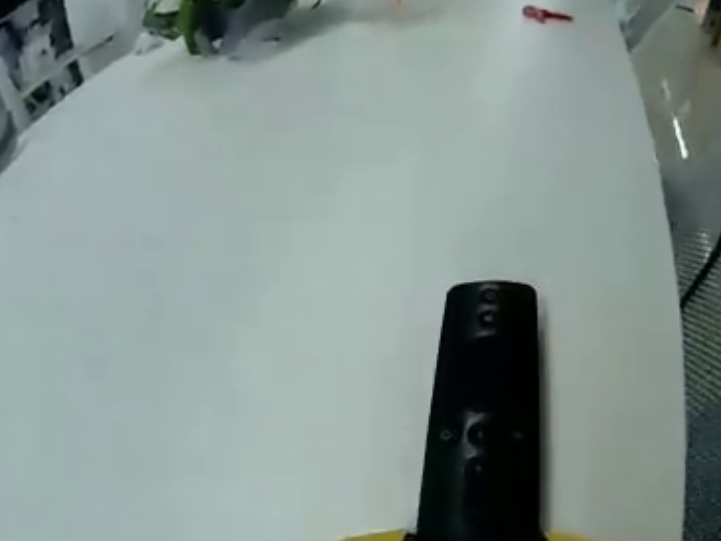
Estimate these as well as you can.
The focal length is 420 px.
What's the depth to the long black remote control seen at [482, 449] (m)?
The depth is 0.109 m.
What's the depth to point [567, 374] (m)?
The depth is 0.148 m.
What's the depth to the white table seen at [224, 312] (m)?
The depth is 0.200 m.
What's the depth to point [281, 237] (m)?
The depth is 0.230 m.
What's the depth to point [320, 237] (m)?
The depth is 0.225 m.
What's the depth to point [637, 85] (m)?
The depth is 0.347 m.
